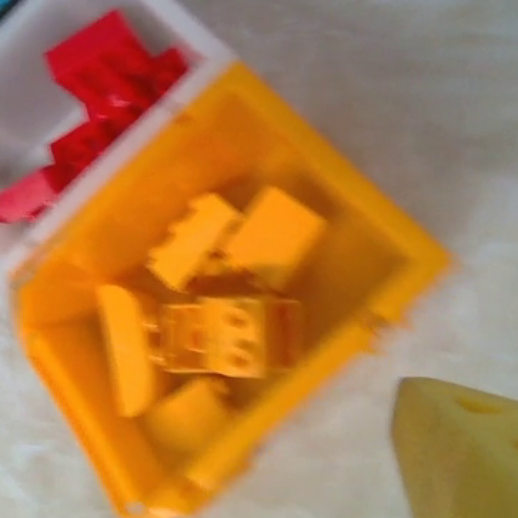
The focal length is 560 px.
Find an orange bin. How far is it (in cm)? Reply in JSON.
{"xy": [237, 141], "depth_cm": 27.1}
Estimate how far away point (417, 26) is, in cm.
29.5
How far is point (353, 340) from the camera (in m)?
0.192
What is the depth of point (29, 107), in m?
0.342
